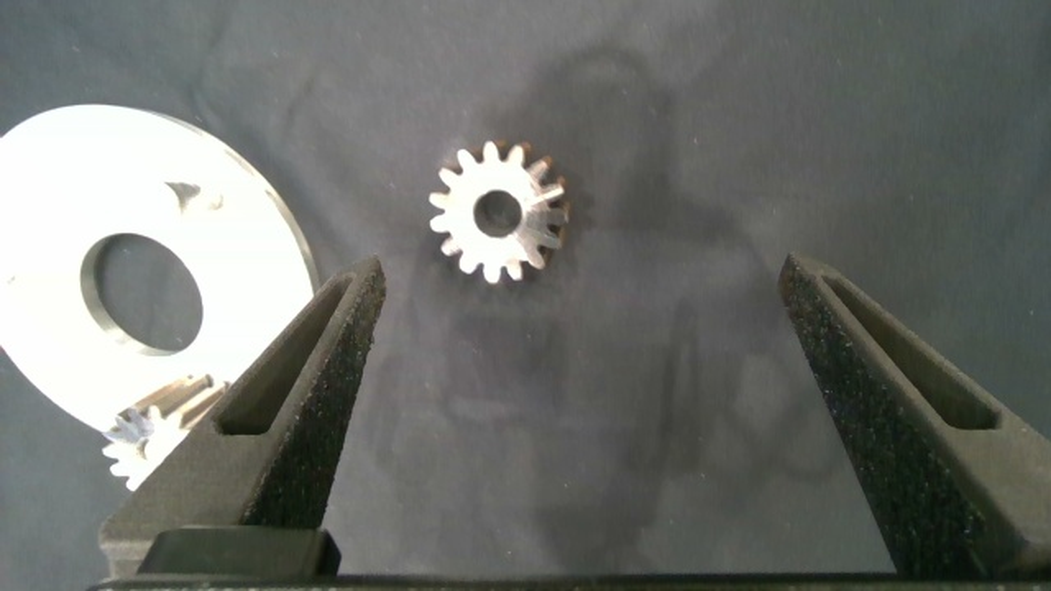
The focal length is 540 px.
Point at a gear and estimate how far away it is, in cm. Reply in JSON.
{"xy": [501, 219], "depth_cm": 18.7}
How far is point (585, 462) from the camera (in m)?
0.21
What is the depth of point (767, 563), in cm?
22.1
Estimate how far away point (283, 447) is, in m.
0.07
